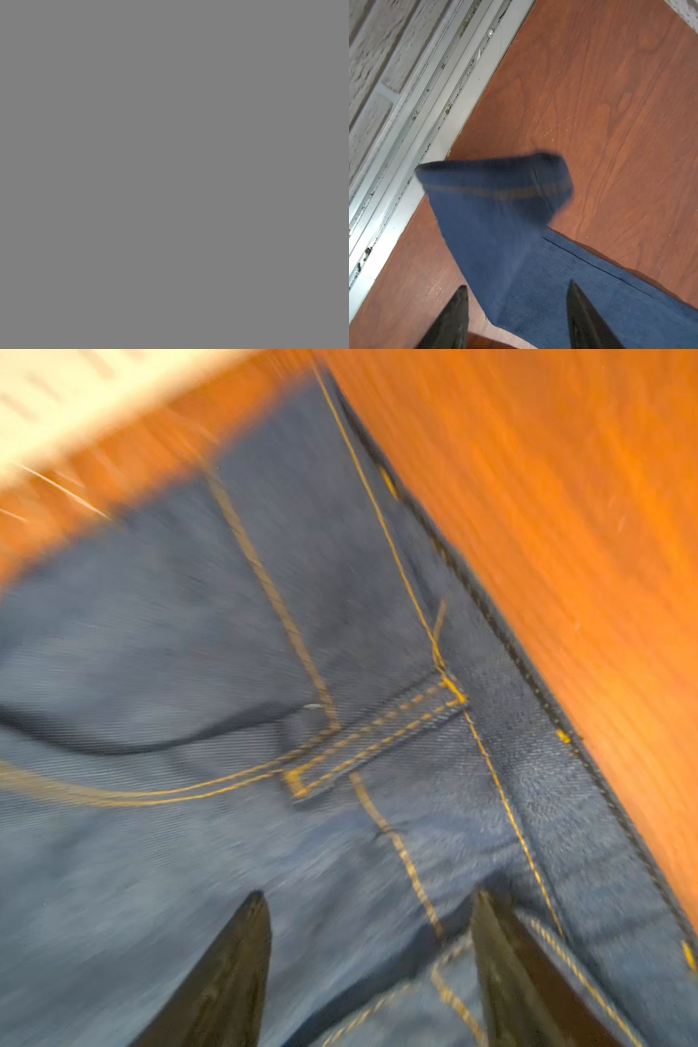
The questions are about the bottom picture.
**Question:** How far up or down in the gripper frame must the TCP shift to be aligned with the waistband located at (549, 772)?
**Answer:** Measured in the wrist cam image, the waistband located at (549, 772)'s vertical distance from the end effector's aim line is 6 mm up.

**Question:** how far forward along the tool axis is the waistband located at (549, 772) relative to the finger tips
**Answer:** The remaining forward travel before the fingers are even with the waistband located at (549, 772) is 42 mm.

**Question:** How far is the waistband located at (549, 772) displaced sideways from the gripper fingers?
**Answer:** For the fingers to line up with the waistband located at (549, 772), the hand should shift 59 mm right.

